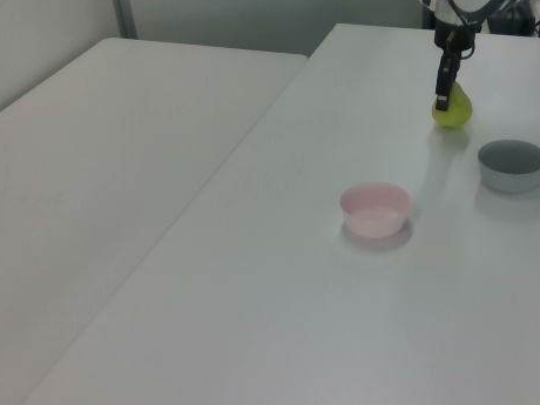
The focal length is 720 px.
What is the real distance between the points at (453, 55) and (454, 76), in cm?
4.7
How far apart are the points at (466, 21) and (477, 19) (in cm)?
11.6
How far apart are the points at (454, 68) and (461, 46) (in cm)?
5.1
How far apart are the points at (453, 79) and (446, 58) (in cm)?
4.8
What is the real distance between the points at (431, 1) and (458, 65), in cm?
12.7
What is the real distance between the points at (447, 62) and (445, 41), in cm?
4.0
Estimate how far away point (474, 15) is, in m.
1.144
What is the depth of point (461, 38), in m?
1.297
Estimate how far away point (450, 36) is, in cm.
129.9
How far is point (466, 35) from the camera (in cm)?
129.7
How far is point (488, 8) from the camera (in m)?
1.125
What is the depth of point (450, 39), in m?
1.302
